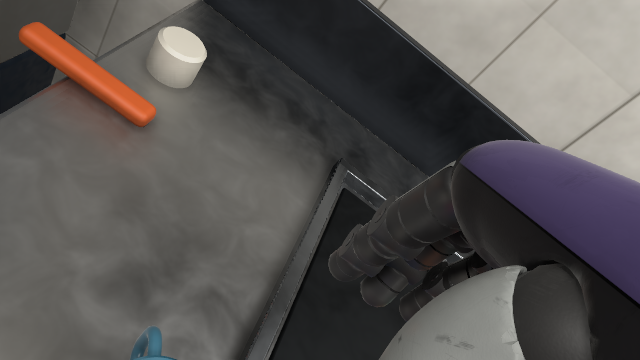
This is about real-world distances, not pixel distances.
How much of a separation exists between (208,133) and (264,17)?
285 mm

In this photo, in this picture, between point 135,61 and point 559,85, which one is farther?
point 559,85

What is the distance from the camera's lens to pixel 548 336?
0.369 feet

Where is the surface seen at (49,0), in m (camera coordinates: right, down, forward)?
(-0.528, -0.350, 0.981)

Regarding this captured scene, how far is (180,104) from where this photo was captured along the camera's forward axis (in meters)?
0.696

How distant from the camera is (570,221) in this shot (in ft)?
0.417

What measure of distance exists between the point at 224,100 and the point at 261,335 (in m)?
0.375

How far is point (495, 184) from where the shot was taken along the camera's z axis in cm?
16.8

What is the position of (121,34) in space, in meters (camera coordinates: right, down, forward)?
(-0.591, -0.433, 1.497)

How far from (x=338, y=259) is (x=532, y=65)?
1.063m

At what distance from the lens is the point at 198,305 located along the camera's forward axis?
1.735 feet

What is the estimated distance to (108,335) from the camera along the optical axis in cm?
46.0

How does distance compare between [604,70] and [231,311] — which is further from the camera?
[604,70]

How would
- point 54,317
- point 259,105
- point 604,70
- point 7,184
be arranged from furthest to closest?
point 604,70 → point 259,105 → point 7,184 → point 54,317

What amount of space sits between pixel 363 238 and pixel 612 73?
1.127 m

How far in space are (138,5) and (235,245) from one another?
108.5cm

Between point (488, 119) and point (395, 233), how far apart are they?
653mm

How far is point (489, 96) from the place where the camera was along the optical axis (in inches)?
50.59

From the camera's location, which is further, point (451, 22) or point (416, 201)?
point (451, 22)

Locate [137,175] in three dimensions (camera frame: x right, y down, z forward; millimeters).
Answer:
(-212, -5, 584)

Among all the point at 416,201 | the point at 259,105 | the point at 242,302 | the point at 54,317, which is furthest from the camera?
the point at 259,105

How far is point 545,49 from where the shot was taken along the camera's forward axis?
3.882 ft

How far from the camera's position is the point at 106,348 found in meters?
0.452
